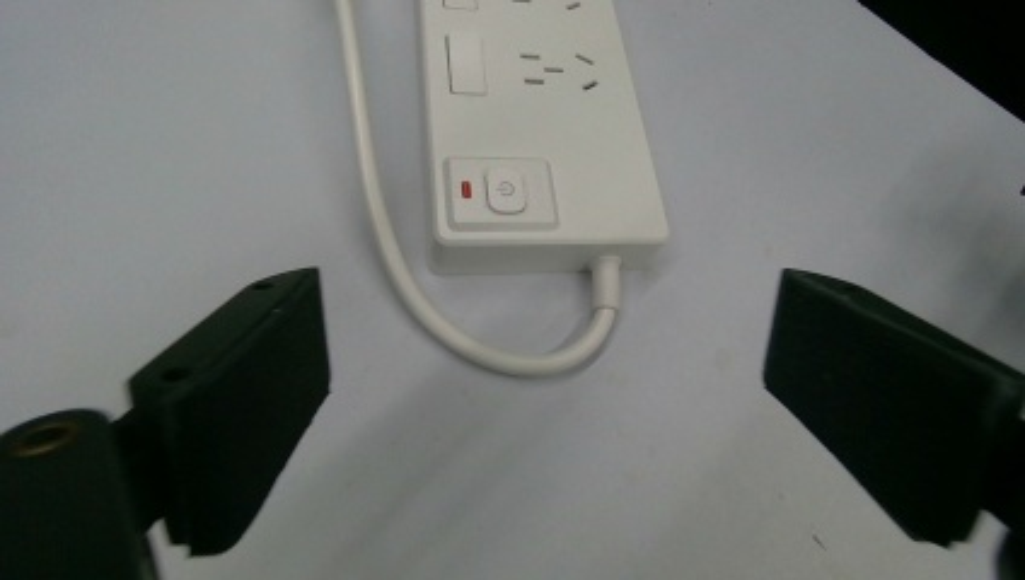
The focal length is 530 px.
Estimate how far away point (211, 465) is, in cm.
6.5
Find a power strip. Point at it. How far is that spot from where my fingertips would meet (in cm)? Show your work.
Where the fingertips would meet: at (559, 299), depth ≈ 11.2 cm
Power strip: at (542, 170), depth ≈ 18.7 cm
Ahead = object depth - fingertip depth = 18.7 - 11.2 = 7.5 cm
Right of the fingertips ≈ 0.1 cm
Down from the fingertips ≈ -4.5 cm
Distance = sqrt(ahead^2 + right^2 + down^2) = sqrt(7.5^2 + 0.1^2 + (-4.5)^2) = 8.7 cm
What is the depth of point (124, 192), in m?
0.182
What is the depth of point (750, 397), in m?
0.198
